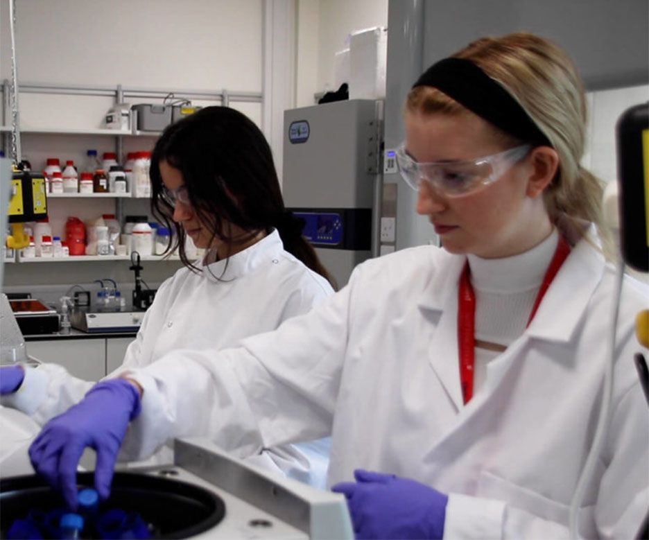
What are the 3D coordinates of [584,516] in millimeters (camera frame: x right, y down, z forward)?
(328, 311, 1062)

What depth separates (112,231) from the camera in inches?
188

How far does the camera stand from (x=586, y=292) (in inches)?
45.1

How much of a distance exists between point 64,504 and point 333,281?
1.44 metres

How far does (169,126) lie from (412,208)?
1.29 m

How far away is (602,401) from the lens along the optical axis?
3.50 feet

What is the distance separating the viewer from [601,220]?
4.06 ft

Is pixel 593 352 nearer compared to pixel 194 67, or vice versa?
pixel 593 352

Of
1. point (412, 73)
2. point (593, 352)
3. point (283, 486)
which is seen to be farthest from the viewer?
point (412, 73)

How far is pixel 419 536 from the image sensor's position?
1.05 m

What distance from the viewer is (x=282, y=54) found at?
521 cm

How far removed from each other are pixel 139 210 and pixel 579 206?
398cm

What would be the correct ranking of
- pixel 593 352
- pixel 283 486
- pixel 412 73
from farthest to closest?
pixel 412 73, pixel 593 352, pixel 283 486

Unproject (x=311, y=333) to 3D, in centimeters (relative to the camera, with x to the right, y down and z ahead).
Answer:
(-2, 10, 134)

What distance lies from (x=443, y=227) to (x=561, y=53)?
296 millimetres

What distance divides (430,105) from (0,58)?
13.3 ft

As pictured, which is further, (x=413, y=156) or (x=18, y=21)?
(x=18, y=21)

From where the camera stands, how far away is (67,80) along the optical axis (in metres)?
4.77

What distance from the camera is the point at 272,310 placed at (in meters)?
1.87

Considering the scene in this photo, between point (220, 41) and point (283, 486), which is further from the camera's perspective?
point (220, 41)

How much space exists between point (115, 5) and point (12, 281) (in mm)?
1681

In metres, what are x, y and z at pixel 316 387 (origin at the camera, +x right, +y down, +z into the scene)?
(-0.01, 0.18, 1.32)

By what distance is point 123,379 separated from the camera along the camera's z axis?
112 cm
